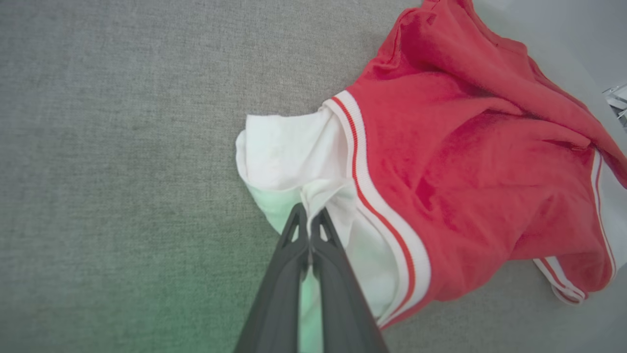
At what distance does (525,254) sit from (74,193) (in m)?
0.247

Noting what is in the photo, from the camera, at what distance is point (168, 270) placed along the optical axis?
3.95 inches

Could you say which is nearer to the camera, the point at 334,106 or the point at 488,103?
the point at 334,106

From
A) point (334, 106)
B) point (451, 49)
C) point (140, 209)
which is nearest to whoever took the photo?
point (140, 209)

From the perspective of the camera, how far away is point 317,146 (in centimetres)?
12.5

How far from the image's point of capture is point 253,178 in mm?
115

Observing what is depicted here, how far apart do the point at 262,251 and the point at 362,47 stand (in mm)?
144

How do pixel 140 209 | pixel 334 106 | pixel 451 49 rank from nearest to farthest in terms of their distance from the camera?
pixel 140 209
pixel 334 106
pixel 451 49

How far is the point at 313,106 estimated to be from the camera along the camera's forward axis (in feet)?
0.457

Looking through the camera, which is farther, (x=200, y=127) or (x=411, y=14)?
(x=411, y=14)

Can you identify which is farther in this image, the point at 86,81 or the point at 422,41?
the point at 422,41

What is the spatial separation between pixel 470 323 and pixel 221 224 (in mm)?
162

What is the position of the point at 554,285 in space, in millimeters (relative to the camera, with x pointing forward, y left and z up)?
(171, -185, -90)

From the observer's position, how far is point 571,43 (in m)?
0.296

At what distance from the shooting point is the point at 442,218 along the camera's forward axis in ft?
0.427

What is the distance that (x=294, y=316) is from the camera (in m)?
0.058

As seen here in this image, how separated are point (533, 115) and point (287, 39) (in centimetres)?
20.4

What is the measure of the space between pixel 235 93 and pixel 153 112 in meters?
0.041

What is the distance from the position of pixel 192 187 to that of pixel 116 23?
0.328ft

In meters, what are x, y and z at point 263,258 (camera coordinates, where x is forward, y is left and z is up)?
(0.111, 0.023, -0.042)

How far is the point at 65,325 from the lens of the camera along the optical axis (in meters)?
0.085

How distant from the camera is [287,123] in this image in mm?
127

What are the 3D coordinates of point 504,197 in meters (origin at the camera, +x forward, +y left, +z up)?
(0.142, -0.117, -0.018)
